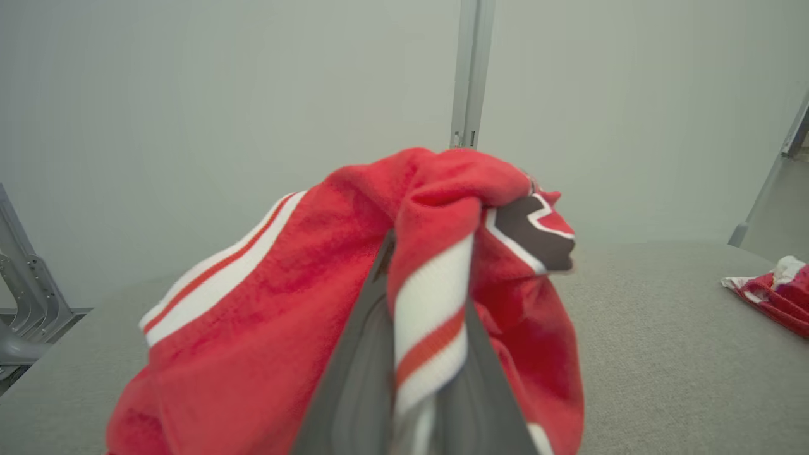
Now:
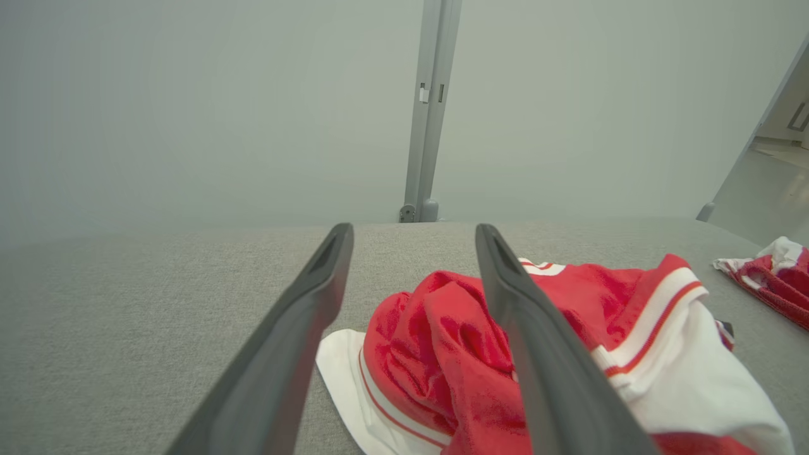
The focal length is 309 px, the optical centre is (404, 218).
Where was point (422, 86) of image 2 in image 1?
[456, 134]
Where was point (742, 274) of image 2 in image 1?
[744, 290]
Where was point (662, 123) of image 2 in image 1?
[682, 150]
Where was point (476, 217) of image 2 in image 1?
hidden
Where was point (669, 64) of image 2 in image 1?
[683, 97]
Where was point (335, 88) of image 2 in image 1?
[384, 140]
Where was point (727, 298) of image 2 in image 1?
[729, 311]
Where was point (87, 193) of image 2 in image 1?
[185, 231]
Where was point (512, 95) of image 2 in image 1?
[535, 135]
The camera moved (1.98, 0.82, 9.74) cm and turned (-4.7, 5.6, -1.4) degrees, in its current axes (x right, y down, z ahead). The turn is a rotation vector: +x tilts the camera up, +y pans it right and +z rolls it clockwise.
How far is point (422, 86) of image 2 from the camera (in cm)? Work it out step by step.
Match in image 1: (456, 134)
Lens distortion: small
Without the rotation = (456, 134) rotated by (4.7, -5.6, 1.4) degrees = (429, 108)
Parallax in y = 108 − 86 = 22 px
Pixels from centre = 108 − 218 = -110 px
Depth = (focal length × move down − pixels from centre × move ahead) ÷ parallax = (309 × 0.82 − (-110) × 9.74) ÷ 22 = (253.38 − (-1071.4)) ÷ 22 = 1324.78 ÷ 22 = 60.2 cm
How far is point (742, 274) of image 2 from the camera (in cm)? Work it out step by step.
Match in image 1: (744, 290)
Lens distortion: too large to triangulate
Depth by eye ≈ 32.9 cm
